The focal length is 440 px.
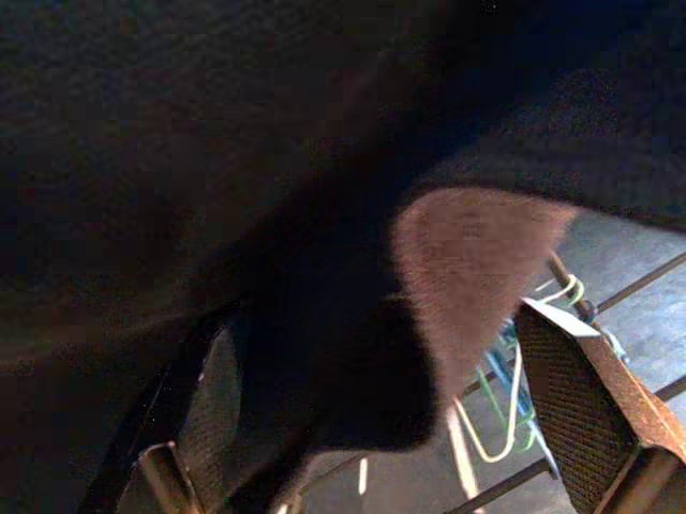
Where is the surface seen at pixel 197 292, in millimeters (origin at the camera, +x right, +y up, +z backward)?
(-32, -9, -93)

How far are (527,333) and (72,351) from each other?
9.9cm

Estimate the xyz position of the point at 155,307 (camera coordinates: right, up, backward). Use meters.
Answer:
(-0.040, -0.012, -0.092)

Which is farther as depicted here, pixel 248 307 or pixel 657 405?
pixel 248 307

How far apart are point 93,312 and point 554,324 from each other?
0.10 metres

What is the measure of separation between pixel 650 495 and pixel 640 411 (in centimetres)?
1.3

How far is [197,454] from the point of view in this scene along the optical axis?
71 mm

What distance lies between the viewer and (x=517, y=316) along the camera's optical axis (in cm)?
9.4

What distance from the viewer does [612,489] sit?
67 millimetres

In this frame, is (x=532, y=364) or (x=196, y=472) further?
(x=532, y=364)

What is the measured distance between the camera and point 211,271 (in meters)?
0.09

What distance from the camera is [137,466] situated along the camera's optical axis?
0.200 ft

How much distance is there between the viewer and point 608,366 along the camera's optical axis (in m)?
0.07

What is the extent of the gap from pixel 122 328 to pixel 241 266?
0.094 feet

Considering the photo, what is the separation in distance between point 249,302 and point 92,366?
3.7 cm

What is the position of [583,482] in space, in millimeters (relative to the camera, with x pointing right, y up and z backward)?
(42, -40, -74)

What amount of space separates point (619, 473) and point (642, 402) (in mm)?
12

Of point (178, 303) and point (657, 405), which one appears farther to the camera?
point (178, 303)

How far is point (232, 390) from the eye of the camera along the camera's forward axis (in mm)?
88

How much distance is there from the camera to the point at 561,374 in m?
0.09

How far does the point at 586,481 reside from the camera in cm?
7.3
